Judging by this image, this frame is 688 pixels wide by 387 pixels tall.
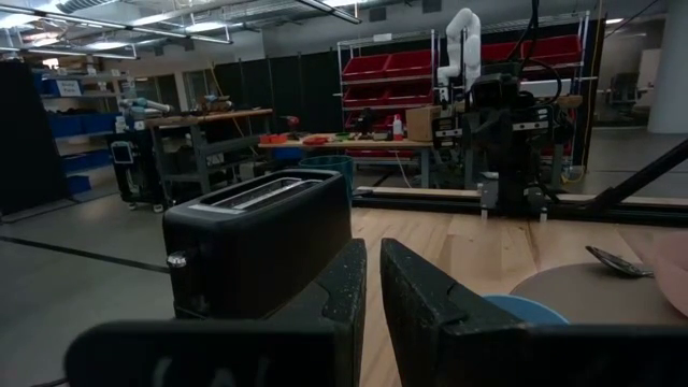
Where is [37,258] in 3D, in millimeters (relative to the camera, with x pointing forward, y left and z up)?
(2876, 2584, -514)

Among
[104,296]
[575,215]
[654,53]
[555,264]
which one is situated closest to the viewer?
[555,264]

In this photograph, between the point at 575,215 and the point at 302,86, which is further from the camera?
the point at 302,86

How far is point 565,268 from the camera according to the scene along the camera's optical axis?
1.632 feet

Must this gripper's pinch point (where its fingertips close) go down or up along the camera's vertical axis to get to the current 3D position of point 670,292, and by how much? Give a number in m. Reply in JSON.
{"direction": "down", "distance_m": 0.086}

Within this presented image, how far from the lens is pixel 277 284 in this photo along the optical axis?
1.162 feet

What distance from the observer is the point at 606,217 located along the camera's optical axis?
649 mm

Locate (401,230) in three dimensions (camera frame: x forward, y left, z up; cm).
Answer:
(68.4, -10.8, -6.6)

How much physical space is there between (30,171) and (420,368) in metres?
5.564

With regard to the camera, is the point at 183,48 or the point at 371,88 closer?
the point at 371,88

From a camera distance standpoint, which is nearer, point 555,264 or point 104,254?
point 555,264

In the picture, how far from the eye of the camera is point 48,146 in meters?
4.298

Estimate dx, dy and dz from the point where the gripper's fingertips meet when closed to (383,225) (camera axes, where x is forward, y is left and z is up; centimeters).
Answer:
(60.8, -6.5, -3.9)

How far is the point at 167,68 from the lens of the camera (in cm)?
526.7

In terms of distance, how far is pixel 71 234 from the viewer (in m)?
3.366

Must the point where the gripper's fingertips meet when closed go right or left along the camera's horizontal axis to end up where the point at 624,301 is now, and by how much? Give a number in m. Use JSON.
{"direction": "right", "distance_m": 0.323}

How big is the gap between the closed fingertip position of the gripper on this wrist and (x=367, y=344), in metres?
0.292

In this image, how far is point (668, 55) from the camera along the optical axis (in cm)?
440.9

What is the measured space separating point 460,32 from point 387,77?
6.968 ft

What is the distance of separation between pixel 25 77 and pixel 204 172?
105.37 inches

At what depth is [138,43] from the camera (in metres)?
5.264

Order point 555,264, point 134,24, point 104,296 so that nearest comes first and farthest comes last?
point 555,264
point 104,296
point 134,24

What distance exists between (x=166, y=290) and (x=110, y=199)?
305.8 centimetres

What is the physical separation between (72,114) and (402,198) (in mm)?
5669

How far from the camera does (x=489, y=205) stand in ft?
2.356

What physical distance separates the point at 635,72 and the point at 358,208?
564.1 centimetres

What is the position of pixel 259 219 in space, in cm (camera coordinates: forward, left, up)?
(32.9, 8.2, -2.2)
